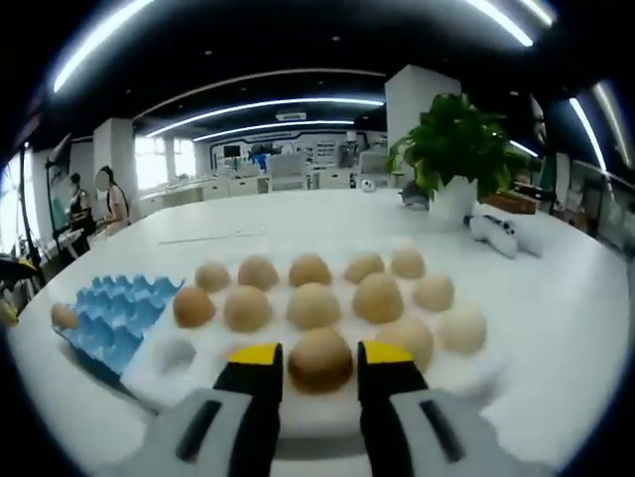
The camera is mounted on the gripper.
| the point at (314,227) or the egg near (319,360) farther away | The point at (314,227) |
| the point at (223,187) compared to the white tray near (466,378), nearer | The white tray near (466,378) |
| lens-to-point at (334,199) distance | 74 centimetres |
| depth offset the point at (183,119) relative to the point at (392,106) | 85 centimetres |
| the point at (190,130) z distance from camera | 473 centimetres |
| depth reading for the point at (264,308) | 15 centimetres |
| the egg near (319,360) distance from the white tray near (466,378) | 10 centimetres |
